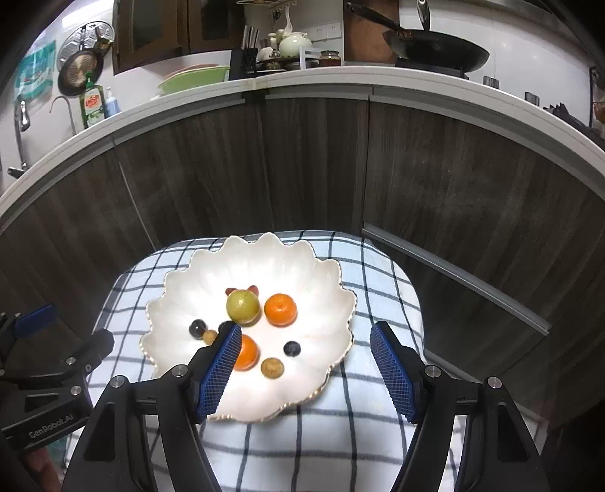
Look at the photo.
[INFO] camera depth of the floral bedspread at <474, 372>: floral bedspread not visible
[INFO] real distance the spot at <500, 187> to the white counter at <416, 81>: 23.7 cm
